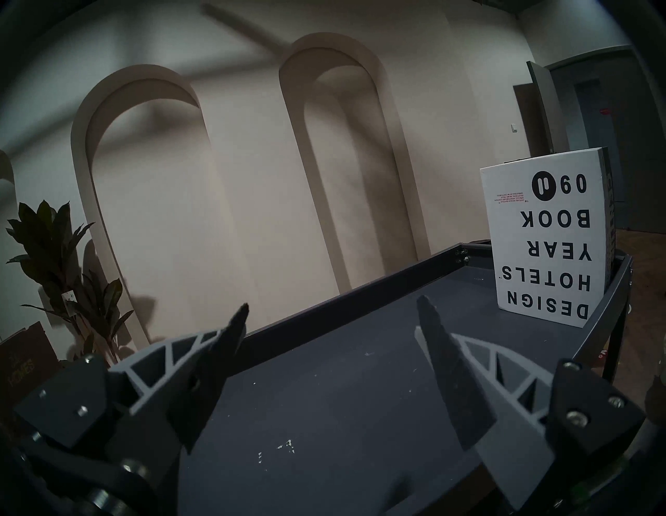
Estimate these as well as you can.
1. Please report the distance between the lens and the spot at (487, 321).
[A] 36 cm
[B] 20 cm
A
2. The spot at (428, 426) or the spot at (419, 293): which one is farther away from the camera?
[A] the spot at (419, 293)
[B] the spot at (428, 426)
A
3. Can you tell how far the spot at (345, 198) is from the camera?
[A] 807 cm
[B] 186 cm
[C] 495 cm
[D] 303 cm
B
